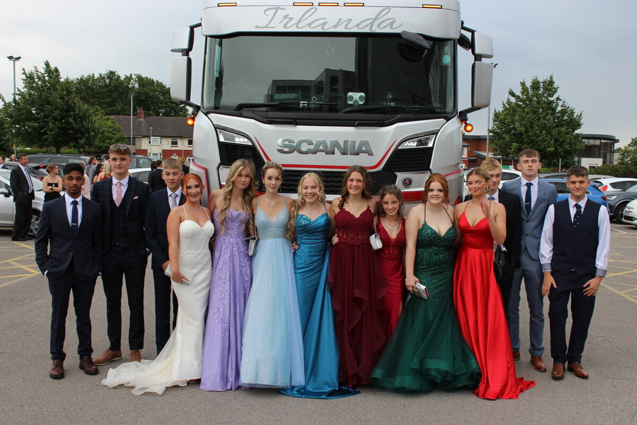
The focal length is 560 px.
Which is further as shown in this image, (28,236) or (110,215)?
(28,236)

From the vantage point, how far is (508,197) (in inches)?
207

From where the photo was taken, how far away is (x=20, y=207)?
12.5 metres

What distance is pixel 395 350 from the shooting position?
15.2 feet

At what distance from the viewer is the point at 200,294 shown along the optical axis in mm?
4879

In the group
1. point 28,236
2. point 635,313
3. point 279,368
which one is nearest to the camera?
point 279,368

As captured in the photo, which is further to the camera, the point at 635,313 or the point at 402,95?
the point at 635,313

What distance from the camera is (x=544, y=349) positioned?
5676 millimetres

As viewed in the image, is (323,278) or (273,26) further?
(273,26)

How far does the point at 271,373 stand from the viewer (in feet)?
14.6

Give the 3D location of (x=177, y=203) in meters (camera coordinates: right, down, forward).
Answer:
(-1.35, -0.09, 5.36)

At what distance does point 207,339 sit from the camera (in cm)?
473

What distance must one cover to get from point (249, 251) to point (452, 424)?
85.6 inches

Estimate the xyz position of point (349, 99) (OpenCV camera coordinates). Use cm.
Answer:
(31, -115, 570)

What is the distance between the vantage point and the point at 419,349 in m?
4.59

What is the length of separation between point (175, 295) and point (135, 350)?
0.62m

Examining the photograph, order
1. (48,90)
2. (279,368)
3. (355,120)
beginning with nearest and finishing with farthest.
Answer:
(279,368) → (355,120) → (48,90)

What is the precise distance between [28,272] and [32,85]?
30.3 m

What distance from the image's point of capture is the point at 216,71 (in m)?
6.01

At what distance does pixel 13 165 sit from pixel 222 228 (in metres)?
16.9

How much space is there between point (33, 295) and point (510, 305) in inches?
248

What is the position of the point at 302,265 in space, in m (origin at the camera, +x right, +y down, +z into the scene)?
(-0.14, 0.46, 4.92)

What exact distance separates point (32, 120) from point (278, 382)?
1425 inches
